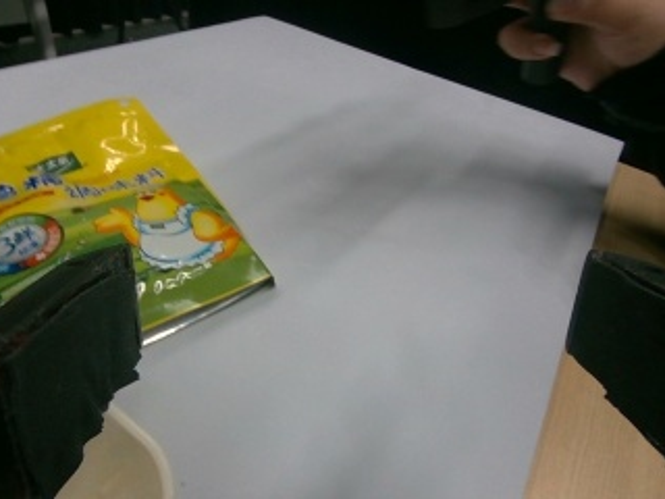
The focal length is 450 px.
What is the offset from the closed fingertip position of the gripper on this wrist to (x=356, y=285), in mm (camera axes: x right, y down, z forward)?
(9, 14, 152)

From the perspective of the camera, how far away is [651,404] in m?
0.07

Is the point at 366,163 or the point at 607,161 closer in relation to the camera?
the point at 366,163

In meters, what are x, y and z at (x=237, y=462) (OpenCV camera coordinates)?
(-0.038, 0.085, 0.177)

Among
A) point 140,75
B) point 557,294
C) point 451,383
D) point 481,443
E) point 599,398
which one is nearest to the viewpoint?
point 481,443

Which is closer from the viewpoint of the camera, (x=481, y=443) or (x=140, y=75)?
(x=481, y=443)

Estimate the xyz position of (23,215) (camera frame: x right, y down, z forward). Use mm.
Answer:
(-162, -18, 228)

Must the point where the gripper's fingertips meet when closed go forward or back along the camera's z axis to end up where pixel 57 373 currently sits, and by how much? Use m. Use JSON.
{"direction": "back", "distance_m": 0.053}

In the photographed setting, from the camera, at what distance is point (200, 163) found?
1.091 ft

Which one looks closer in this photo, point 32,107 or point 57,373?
point 57,373

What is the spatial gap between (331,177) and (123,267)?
0.28 metres

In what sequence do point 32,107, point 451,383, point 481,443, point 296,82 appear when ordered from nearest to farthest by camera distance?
1. point 481,443
2. point 451,383
3. point 32,107
4. point 296,82

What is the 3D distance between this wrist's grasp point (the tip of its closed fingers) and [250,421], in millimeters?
109

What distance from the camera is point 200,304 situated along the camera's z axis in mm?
215

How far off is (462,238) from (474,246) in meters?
0.01

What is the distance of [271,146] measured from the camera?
0.37 meters

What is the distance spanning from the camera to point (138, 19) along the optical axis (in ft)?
7.57

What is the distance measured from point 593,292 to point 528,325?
0.658 ft

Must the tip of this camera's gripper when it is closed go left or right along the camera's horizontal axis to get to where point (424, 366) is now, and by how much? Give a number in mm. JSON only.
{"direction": "right", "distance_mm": 42}

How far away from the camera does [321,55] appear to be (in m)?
0.57

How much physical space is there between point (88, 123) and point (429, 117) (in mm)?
321

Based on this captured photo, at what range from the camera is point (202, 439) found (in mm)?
181

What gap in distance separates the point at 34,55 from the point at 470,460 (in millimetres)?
2283

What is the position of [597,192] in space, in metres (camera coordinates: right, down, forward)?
(0.237, -0.051, 0.413)

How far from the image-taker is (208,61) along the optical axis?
48.8 centimetres

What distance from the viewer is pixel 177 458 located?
0.17 meters

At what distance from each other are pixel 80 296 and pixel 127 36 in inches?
101.53
